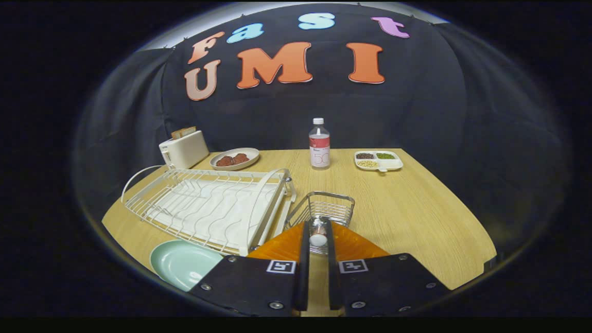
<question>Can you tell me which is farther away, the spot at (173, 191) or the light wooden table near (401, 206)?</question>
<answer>the spot at (173, 191)</answer>
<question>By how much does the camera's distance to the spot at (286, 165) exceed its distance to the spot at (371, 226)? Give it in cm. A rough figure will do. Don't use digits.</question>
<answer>twenty-seven centimetres</answer>
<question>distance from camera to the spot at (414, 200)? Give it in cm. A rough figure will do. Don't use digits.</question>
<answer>thirty-two centimetres</answer>
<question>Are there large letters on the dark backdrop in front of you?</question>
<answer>Yes, there are large colourful letters on the dark backdrop.</answer>
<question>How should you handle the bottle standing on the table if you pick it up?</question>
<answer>Grip it gently and keep it upright</answer>
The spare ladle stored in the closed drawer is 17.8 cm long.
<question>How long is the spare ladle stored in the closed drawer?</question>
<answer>17.8 cm</answer>
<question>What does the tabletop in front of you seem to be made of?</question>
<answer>Light-coloured wood</answer>
